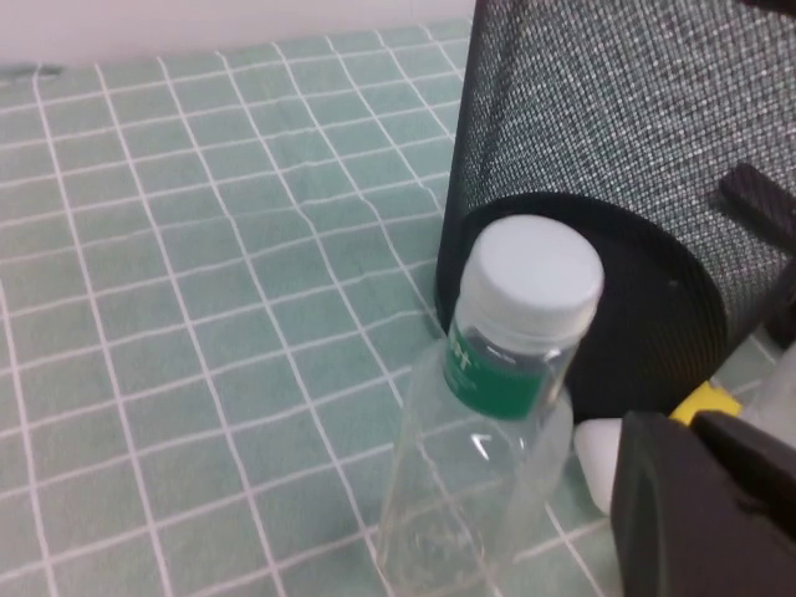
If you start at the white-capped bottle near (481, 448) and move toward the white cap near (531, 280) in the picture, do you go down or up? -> up
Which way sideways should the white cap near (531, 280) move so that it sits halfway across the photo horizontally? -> left
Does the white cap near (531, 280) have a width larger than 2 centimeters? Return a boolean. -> true
